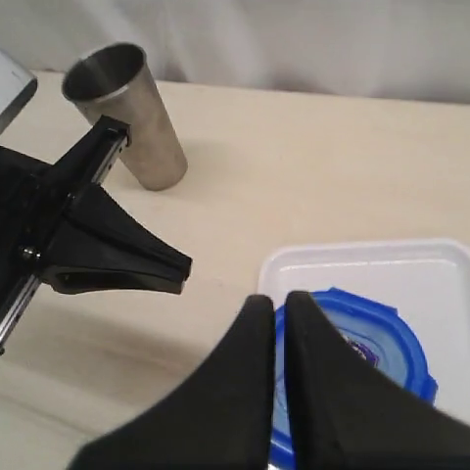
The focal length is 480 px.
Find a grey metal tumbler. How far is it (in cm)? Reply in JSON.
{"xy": [128, 112], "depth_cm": 48.0}
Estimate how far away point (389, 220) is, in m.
0.481
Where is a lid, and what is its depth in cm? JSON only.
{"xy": [383, 343], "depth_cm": 22.9}
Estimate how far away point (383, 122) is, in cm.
56.3
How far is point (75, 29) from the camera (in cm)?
70.1
